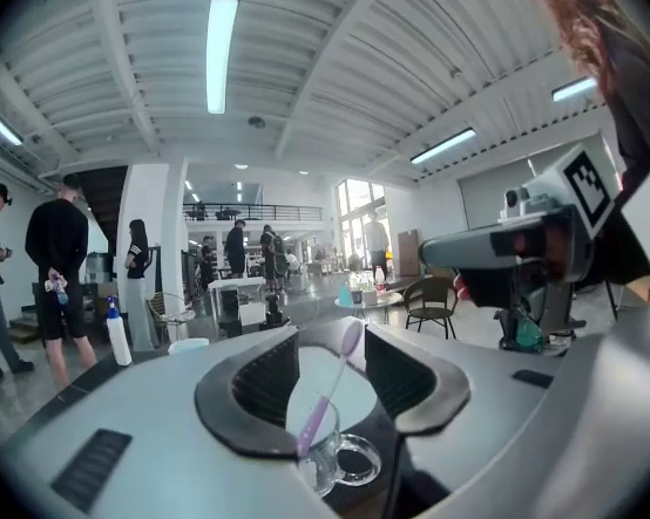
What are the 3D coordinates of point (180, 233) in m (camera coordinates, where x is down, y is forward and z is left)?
(-0.318, 2.033, 1.995)

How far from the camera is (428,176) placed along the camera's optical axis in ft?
12.459

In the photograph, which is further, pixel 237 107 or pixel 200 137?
pixel 200 137

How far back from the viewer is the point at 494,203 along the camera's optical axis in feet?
8.801

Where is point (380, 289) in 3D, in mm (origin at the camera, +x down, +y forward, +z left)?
(239, 1310, -425)

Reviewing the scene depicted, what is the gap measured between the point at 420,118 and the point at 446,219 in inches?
101.95

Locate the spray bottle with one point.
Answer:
[117, 330]

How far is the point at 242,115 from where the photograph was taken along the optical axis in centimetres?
167.3

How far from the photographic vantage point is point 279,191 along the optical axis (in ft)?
15.535

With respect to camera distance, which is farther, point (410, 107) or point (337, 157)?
point (337, 157)

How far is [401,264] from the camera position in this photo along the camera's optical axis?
15.376 ft

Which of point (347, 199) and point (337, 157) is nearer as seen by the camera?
point (337, 157)

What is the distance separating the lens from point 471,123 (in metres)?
1.757

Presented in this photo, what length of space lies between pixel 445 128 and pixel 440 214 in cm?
221.8

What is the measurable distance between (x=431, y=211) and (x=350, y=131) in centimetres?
297.3

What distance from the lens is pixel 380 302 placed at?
1.070 metres

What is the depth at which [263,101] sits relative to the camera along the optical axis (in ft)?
4.930

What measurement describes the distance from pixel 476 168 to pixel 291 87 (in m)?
3.910
